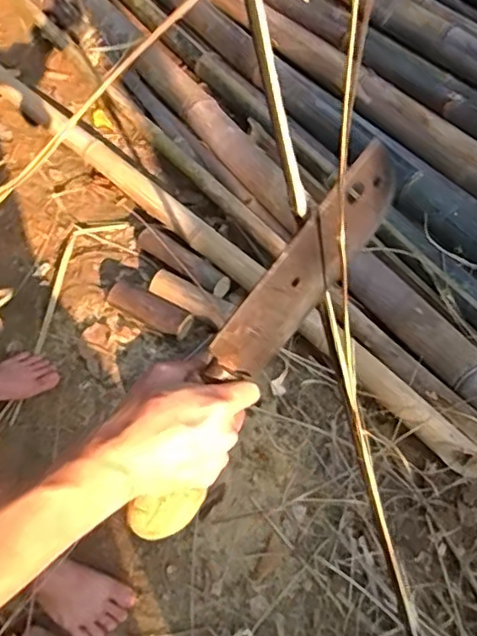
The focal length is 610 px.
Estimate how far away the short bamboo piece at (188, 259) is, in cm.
142.3
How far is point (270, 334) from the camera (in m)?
0.49
